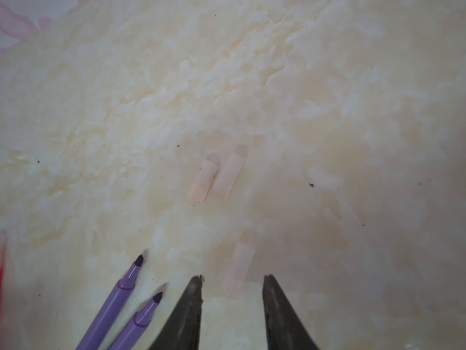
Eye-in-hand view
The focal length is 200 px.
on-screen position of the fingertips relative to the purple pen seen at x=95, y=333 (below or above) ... above
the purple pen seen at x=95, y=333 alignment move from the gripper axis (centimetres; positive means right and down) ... -11.1, 9.4
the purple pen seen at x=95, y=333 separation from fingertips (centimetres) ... 14.9
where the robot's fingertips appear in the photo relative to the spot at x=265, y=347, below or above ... above
